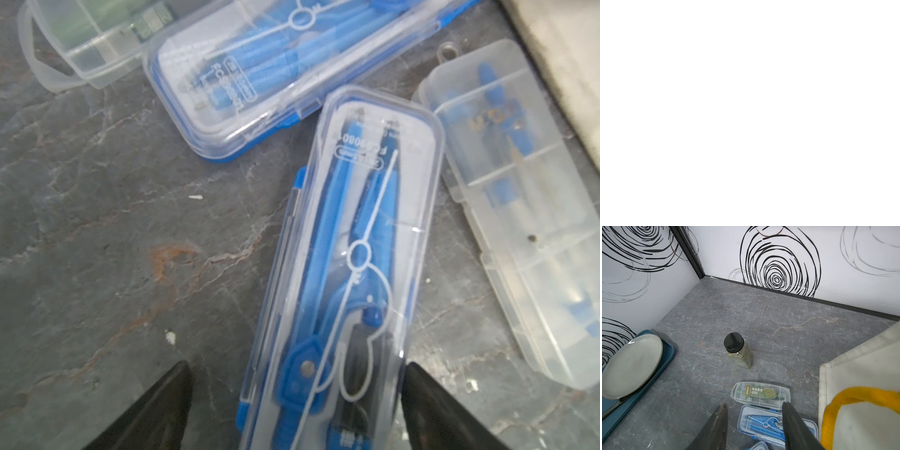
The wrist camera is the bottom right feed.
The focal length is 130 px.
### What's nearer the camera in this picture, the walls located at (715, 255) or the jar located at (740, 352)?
the jar

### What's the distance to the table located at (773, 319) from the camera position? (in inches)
16.0 in

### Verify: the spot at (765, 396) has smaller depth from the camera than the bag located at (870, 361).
no

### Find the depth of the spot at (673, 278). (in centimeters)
58.8 cm

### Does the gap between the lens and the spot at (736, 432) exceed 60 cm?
no

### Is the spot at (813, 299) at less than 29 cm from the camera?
no

